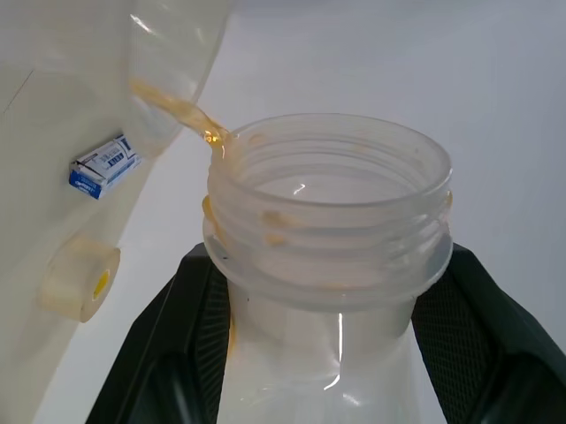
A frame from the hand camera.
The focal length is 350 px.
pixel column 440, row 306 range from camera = 3 inches
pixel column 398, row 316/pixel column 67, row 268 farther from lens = pixel column 67, row 268
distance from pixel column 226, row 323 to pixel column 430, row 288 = 2 inches
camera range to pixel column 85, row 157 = 15 inches
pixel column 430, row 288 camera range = 3 inches
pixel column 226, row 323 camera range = 3 inches
